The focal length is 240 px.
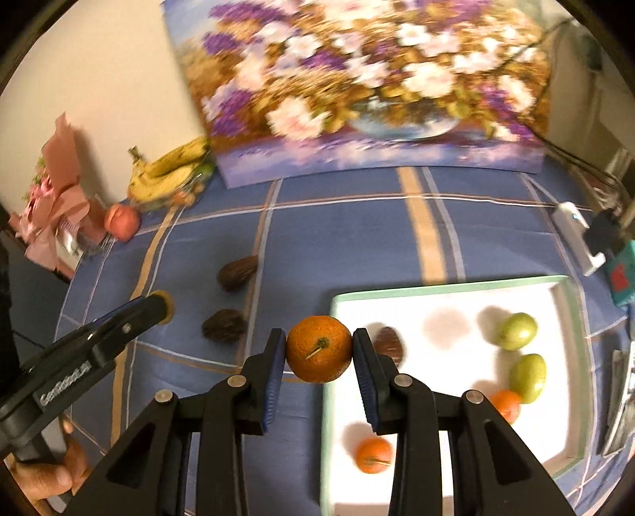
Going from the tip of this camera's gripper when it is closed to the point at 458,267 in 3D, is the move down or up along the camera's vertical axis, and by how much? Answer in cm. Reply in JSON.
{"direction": "up", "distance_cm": 4.2}

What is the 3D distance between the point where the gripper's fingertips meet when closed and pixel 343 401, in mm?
117

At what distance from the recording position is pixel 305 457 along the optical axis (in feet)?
0.611

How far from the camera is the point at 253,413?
6.8 cm

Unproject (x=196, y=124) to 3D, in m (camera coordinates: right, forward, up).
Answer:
(-0.234, 0.370, 0.291)

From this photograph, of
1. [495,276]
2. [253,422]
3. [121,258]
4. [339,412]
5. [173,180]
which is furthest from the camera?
[121,258]

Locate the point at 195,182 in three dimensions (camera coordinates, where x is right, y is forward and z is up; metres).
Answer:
(-0.222, 0.389, 0.166)

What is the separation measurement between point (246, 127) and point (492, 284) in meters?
0.391

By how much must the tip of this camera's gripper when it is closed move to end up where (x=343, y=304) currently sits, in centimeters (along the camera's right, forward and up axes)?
(2.6, 11.0, 0.5)

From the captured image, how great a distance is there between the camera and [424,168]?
334 millimetres

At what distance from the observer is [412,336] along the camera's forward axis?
223mm

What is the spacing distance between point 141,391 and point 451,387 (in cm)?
38.4

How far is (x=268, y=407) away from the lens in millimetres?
74

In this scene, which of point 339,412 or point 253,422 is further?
point 339,412

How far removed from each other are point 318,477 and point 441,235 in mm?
299

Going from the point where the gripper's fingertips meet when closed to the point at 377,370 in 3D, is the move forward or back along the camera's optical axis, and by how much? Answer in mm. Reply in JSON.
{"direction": "back", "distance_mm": 45}

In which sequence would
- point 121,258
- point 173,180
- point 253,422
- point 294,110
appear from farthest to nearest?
1. point 121,258
2. point 173,180
3. point 294,110
4. point 253,422

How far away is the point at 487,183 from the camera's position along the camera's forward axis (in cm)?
29.6

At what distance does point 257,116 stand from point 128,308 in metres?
0.319

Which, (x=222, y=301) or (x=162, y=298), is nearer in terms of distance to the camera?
(x=162, y=298)

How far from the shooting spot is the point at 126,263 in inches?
15.00

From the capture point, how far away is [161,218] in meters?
0.422

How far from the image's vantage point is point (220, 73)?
0.246 metres

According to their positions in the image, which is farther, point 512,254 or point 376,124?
point 376,124

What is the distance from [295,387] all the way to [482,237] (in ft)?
0.918

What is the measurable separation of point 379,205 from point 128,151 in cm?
51.4

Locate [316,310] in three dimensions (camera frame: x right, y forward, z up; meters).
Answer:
(0.000, 0.259, -0.040)
